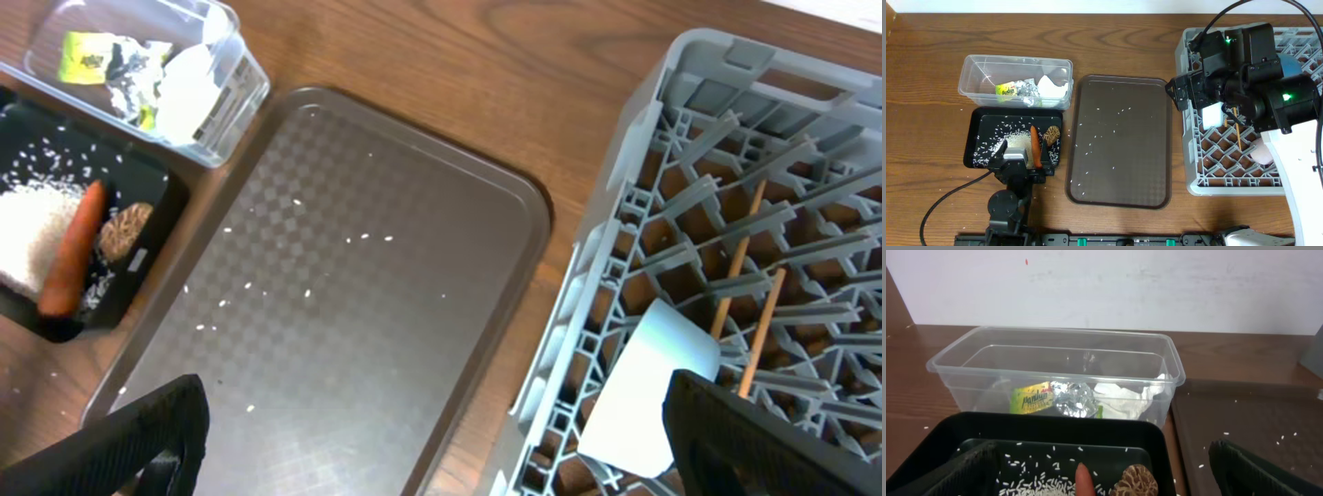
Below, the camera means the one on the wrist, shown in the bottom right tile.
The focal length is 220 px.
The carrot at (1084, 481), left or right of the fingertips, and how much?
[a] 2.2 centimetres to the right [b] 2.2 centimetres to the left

b

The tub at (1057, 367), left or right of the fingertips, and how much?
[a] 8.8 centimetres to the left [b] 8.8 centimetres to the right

a

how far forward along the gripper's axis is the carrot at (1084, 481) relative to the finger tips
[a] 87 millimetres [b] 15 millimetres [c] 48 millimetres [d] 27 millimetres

a

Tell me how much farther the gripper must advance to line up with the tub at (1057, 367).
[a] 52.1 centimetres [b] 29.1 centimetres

b

